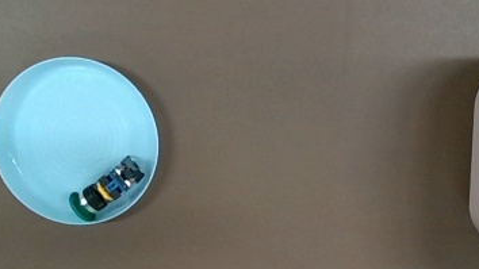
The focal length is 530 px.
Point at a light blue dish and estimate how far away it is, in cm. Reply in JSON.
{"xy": [71, 116], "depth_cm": 58.3}
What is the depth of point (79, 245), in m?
0.607
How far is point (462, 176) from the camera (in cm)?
57.4
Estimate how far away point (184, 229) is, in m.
0.598
